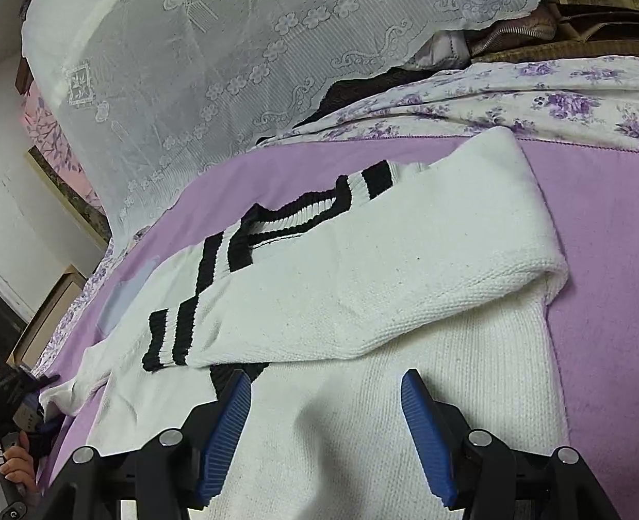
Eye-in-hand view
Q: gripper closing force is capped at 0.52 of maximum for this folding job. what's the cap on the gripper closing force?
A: 0.52 of maximum
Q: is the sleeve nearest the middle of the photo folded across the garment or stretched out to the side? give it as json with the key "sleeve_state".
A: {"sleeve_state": "folded across"}
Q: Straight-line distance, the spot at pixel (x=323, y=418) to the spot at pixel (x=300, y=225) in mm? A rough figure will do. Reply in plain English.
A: That's roughly 199 millimetres.
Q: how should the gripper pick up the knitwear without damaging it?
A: pinch a thick fold of the fabric gently and lift slowly so the knit doesn't snag or stretch.
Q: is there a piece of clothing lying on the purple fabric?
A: yes, a knitted top is lying on it.
